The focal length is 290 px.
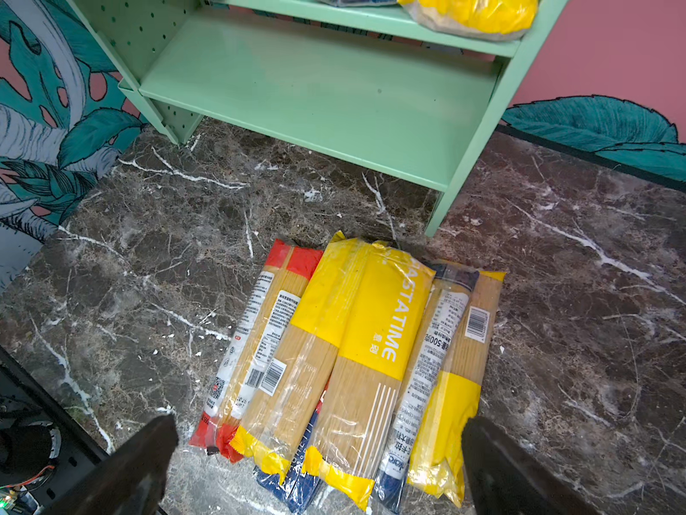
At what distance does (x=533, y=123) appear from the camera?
0.532m

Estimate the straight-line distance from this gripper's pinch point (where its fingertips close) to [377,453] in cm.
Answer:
25.5

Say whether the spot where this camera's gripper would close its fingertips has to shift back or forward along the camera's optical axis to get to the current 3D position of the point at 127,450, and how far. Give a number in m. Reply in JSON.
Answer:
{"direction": "back", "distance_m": 0.022}

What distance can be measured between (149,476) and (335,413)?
0.268 metres

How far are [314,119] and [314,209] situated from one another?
13.7cm

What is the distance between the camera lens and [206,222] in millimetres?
486

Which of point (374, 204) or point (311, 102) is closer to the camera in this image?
point (311, 102)

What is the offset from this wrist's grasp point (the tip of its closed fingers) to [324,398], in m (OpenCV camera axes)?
(-0.013, 0.102, 0.243)

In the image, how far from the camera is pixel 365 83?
1.331ft

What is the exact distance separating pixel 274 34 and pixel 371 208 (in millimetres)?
295

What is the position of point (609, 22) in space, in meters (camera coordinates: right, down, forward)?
(0.325, -0.270, 0.397)

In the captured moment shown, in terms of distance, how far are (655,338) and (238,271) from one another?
0.565 m

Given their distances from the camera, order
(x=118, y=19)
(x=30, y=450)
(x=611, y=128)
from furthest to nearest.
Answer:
(x=611, y=128), (x=118, y=19), (x=30, y=450)

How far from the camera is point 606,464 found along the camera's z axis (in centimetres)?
34.9

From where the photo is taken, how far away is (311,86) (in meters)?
0.410

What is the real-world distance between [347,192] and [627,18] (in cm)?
38.5

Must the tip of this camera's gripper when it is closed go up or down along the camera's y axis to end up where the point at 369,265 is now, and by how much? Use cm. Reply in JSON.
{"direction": "up", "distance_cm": 4.2}

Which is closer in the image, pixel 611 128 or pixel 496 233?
pixel 496 233

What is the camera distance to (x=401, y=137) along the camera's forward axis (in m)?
0.371

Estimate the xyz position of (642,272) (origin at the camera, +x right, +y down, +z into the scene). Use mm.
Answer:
(401, 19, 428)

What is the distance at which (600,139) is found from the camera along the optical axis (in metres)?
0.505

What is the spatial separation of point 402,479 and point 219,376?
0.804 feet

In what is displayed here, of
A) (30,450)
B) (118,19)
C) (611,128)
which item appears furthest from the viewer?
(611,128)

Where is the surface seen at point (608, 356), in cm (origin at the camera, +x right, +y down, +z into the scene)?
(33.0, 11.7, 39.0)

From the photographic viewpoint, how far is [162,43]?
0.455 meters

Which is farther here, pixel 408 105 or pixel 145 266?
pixel 145 266

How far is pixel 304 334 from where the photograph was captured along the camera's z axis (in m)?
0.371
